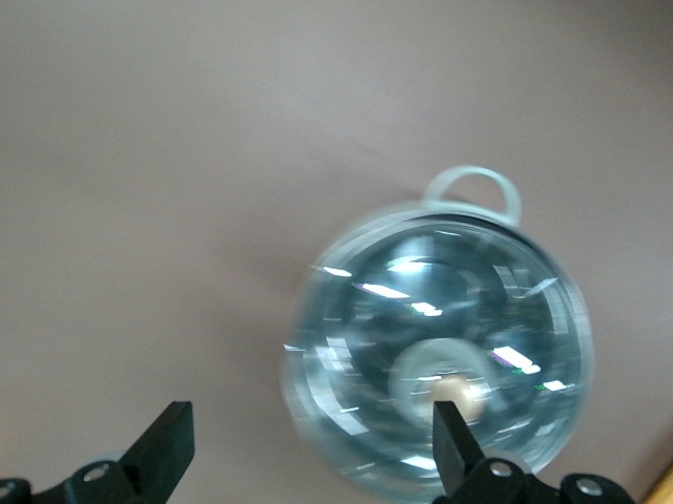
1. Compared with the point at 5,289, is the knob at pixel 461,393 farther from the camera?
No
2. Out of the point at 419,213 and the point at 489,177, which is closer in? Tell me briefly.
The point at 419,213, it seems.
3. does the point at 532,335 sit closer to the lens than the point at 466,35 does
Yes
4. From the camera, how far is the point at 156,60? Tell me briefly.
Maybe 0.431 m.
